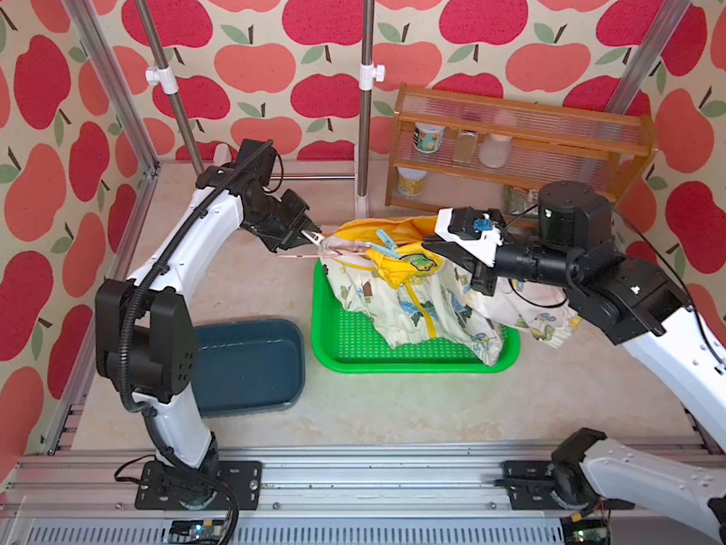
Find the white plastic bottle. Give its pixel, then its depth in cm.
(494, 148), 100.4 cm
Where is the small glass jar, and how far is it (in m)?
(466, 138), 0.970 m
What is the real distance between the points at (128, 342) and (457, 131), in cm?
75.0
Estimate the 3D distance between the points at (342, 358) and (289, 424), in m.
0.154
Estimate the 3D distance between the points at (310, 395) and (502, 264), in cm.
48.4
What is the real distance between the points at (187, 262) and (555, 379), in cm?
73.2
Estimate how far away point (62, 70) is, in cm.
90.5
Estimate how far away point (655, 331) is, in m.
0.438
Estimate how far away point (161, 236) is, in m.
1.086
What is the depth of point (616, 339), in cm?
47.5
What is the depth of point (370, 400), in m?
0.844
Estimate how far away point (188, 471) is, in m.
0.633
